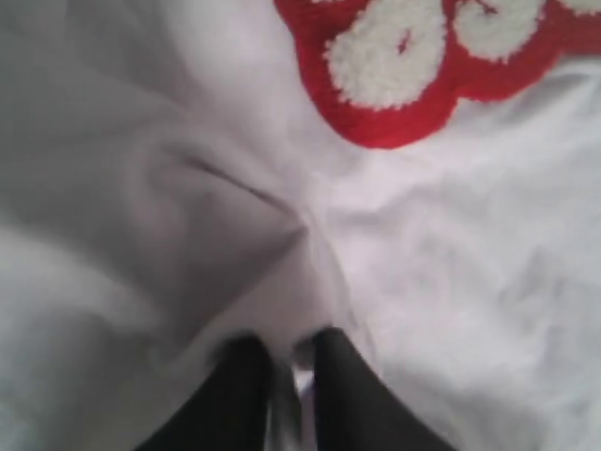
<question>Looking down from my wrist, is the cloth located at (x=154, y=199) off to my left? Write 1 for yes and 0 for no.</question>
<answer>1</answer>
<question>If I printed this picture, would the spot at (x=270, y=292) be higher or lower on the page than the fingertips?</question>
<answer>higher</answer>
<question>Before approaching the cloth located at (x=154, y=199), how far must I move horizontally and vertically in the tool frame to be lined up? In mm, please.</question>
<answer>left by 33 millimeters / up by 30 millimeters</answer>
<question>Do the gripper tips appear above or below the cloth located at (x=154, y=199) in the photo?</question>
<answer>below</answer>
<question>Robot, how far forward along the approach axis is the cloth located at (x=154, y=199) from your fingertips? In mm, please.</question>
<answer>27 millimeters</answer>
